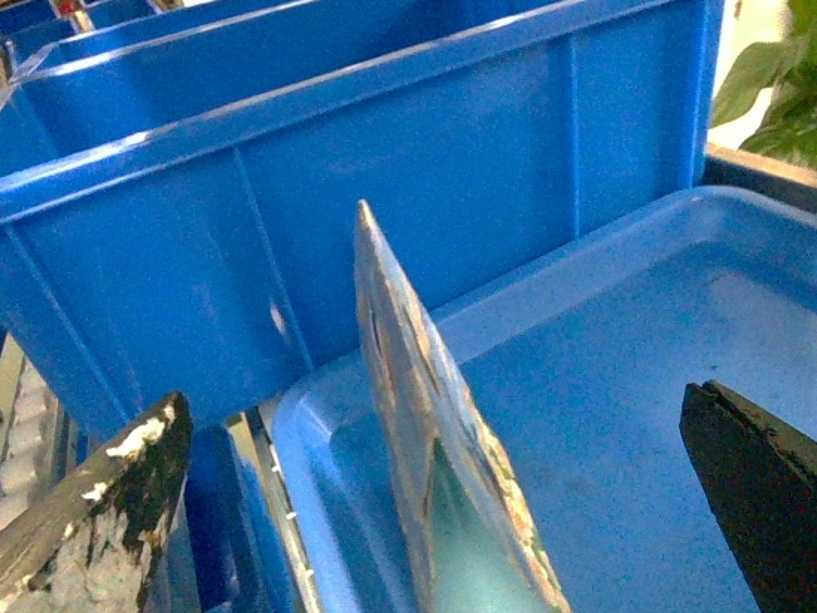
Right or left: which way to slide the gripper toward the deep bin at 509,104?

Right.

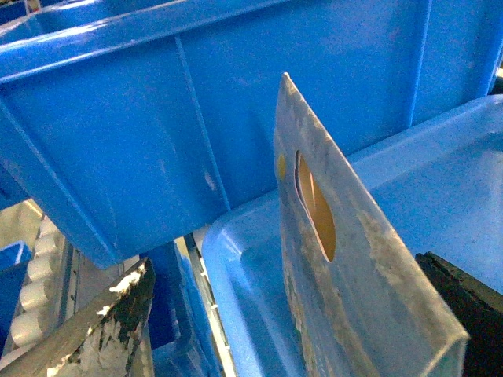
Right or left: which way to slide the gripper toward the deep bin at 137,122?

Left.

